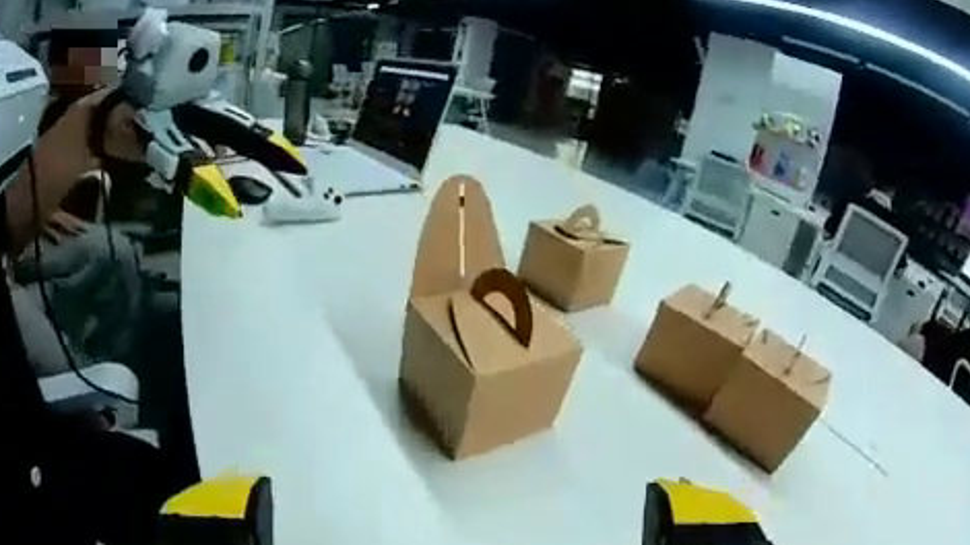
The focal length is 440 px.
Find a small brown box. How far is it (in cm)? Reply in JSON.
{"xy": [770, 397], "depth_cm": 29.7}
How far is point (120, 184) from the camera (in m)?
1.023
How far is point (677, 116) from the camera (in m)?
4.518
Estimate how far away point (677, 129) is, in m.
4.565
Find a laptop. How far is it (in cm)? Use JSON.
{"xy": [386, 153], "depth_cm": 92.3}
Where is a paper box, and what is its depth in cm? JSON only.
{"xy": [492, 360], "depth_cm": 26.8}
